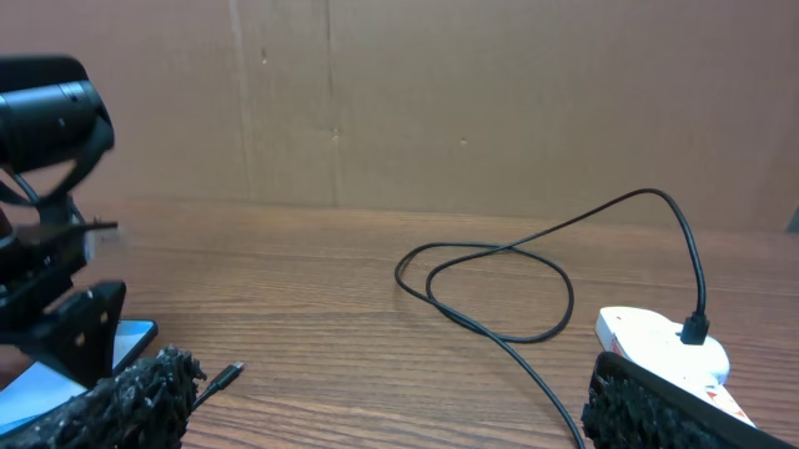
offset from gripper axis to the phone:
left: 27cm; down: 18cm
gripper advance to level with the phone:
15cm
